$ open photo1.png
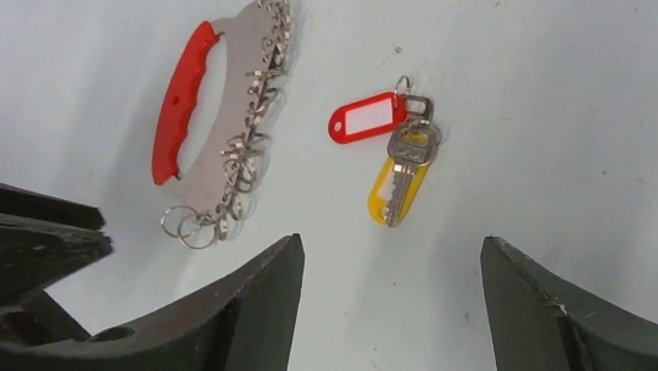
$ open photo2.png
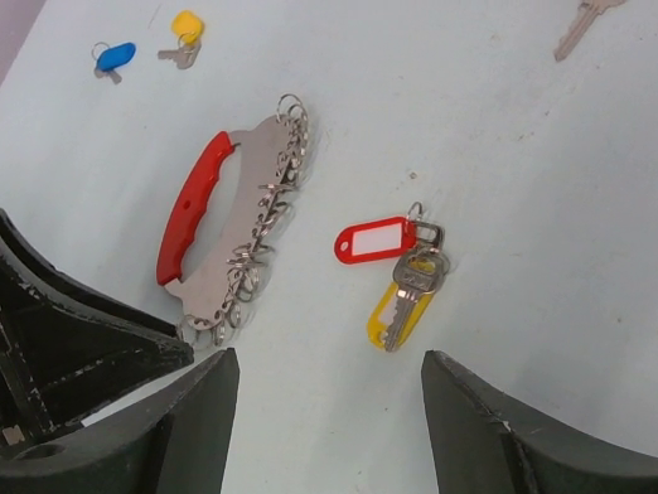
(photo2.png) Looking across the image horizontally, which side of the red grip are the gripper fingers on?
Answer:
Right.
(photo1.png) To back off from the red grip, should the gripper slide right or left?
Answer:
Right.
